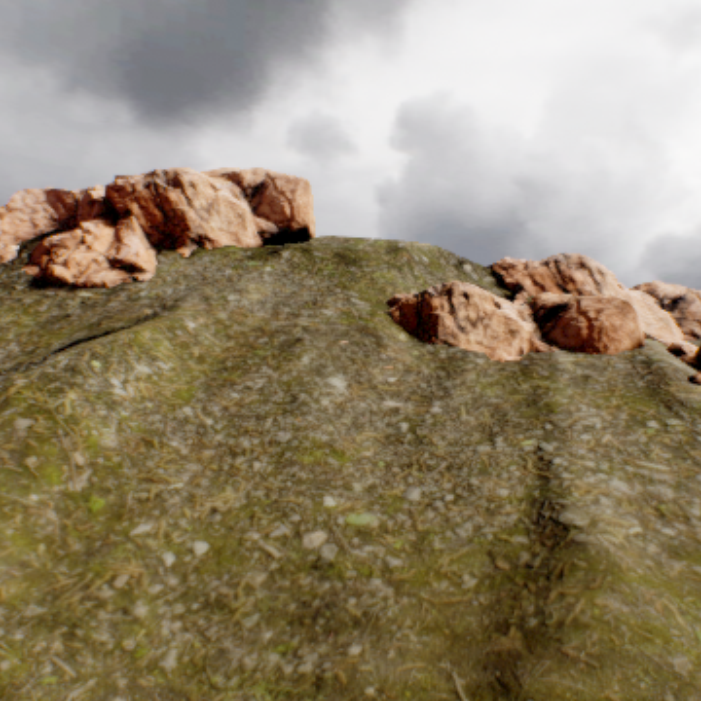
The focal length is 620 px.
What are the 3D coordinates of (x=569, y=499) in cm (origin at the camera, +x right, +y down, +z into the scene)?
(1159, 777, 3207)

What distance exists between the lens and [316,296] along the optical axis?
68.8 metres

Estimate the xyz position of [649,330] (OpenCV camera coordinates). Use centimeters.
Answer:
(3845, -261, 7573)

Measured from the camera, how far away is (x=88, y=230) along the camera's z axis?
254 ft

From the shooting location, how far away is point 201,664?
2616 centimetres

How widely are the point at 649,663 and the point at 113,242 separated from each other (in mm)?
71276

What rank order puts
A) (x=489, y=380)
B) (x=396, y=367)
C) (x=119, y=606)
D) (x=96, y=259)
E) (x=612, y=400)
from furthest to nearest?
(x=96, y=259) → (x=396, y=367) → (x=489, y=380) → (x=612, y=400) → (x=119, y=606)

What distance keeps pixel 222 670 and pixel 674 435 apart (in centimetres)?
2965

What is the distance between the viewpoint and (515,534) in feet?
101

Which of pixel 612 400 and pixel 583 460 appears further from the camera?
pixel 612 400

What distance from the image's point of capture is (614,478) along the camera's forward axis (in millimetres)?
34097

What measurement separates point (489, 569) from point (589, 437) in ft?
46.6

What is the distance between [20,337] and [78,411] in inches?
997

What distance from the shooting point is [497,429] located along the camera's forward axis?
41.4 m

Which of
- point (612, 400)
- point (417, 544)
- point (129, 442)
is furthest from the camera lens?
point (612, 400)

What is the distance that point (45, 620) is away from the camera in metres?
28.5

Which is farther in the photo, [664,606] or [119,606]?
[119,606]

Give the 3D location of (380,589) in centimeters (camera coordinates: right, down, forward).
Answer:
(154, 1060, 2872)

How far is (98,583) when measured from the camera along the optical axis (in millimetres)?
30710

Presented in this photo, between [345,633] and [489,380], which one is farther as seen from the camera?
[489,380]

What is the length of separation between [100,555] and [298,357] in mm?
24512

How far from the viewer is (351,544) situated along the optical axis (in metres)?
32.1

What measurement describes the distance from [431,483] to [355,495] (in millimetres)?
4477
